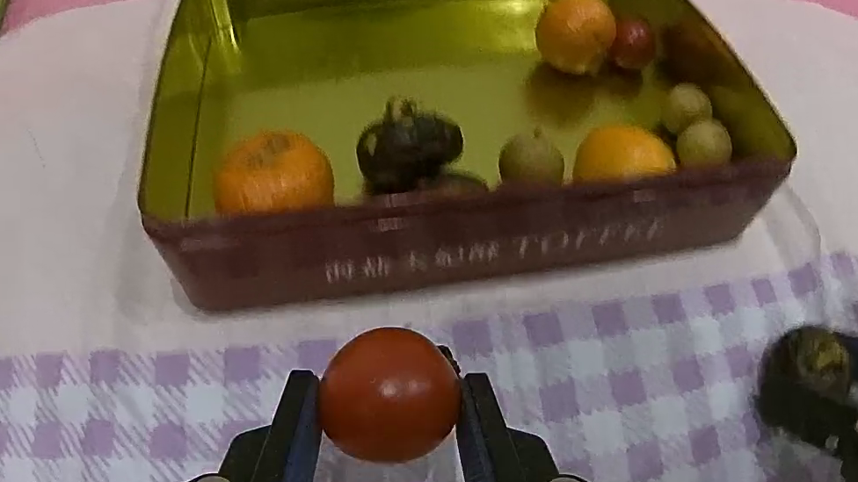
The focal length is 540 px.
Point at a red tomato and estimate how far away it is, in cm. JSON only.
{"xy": [388, 393], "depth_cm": 10.7}
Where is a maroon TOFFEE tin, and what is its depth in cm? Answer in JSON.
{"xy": [471, 249], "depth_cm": 16.9}
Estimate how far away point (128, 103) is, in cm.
24.1
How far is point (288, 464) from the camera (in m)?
0.086
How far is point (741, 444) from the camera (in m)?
0.151
